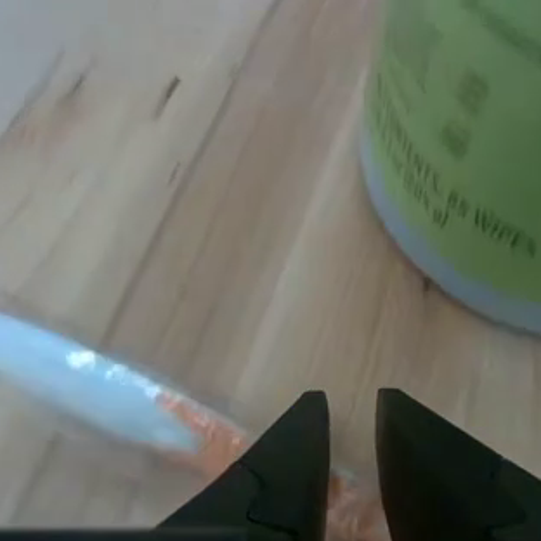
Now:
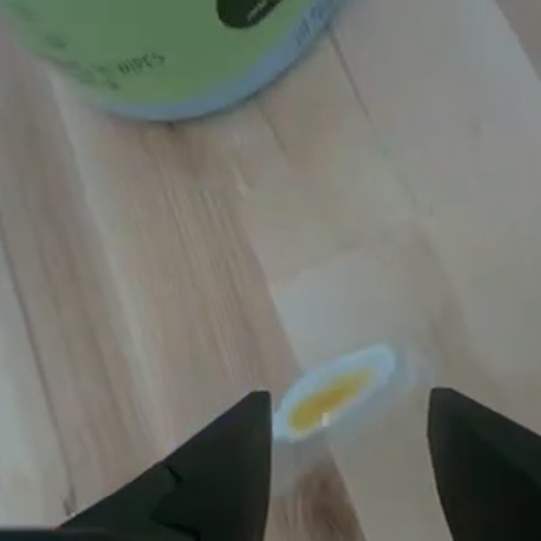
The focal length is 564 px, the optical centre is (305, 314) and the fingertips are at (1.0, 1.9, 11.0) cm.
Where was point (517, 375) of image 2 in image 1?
out of view
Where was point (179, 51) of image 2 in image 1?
out of view
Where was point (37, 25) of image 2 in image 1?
[462, 114]
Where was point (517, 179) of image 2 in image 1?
out of view
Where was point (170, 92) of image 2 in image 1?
[482, 272]
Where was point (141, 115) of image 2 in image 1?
[409, 250]
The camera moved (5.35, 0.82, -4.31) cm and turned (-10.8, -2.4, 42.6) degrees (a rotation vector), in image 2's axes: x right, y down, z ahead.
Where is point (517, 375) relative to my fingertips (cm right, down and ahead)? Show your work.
In image 1: out of view, so can't triangulate
Estimated depth ≈ 13.6 cm
Right of the camera = (x − centre x) × depth ÷ focal length = (517 − 305) × 13.6 ÷ 564 = 5.1 cm
Down from the camera = (y − centre y) × depth ÷ focal length = (375 − 314) × 13.6 ÷ 564 = 1.5 cm
Offset = (right, down, depth) − fingertips = (5.1, 1.5, 13.6) − (1.0, 1.9, 11.0) = (4.1, -0.4, 2.6) cm
Between the fingers? no
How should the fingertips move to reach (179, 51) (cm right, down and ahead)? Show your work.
In image 1: out of view, so can't triangulate
Estimated depth ≈ 13.4 cm
Right of the camera = (x − centre x) × depth ÷ focal length = (179 − 305) × 13.4 ÷ 564 = -3.0 cm
Down from the camera = (y − centre y) × depth ÷ focal length = (51 − 314) × 13.4 ÷ 564 = -6.2 cm
Offset = (right, down, depth) − fingertips = (-3.0, -6.2, 13.4) − (1.0, 1.9, 11.0) = (-4.0, -8.1, 2.4) cm
Between the fingers? no
